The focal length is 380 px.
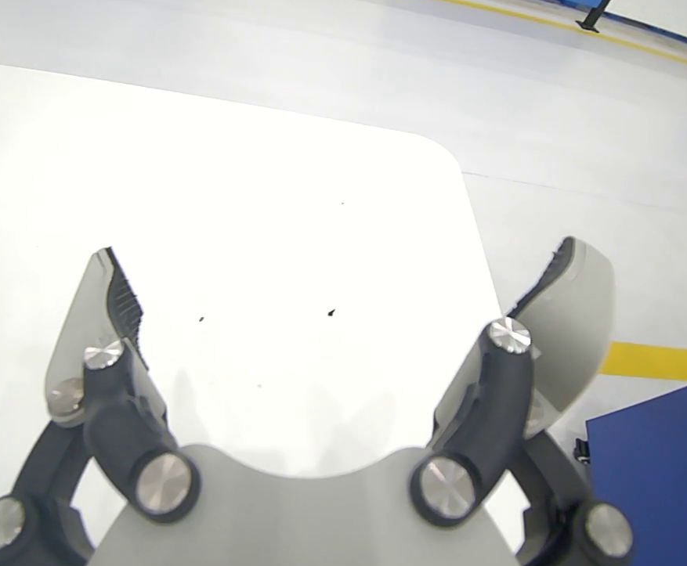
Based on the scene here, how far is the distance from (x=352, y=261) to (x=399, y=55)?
184.2 centimetres

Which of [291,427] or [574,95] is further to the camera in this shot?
[574,95]

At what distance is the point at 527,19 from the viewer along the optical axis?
2363mm

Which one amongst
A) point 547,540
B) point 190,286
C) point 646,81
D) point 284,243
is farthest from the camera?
point 646,81

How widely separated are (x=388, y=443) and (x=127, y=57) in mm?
1748

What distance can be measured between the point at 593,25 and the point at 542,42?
0.734m

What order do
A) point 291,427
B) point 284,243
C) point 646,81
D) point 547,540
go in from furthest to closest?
point 646,81, point 284,243, point 291,427, point 547,540

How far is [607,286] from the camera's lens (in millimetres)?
92

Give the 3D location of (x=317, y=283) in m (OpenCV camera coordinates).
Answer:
(-0.024, 0.001, 0.296)

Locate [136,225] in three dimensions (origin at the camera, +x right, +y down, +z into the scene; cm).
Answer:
(-16.8, -4.5, 28.5)

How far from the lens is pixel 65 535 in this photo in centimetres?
6.9

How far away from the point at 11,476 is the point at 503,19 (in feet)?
9.996

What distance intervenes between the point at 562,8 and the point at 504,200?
7.300 ft

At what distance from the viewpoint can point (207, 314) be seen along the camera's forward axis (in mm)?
263

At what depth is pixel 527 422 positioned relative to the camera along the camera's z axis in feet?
0.292

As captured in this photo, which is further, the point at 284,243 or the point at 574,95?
the point at 574,95

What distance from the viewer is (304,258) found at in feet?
1.000

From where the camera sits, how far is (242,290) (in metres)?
0.279

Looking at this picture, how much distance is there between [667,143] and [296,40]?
6.572ft

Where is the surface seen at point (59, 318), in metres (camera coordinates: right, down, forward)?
(-0.190, 0.025, 0.237)

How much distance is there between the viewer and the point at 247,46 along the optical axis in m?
1.527

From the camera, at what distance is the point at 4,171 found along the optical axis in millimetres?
280

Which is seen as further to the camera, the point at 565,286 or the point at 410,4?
the point at 410,4
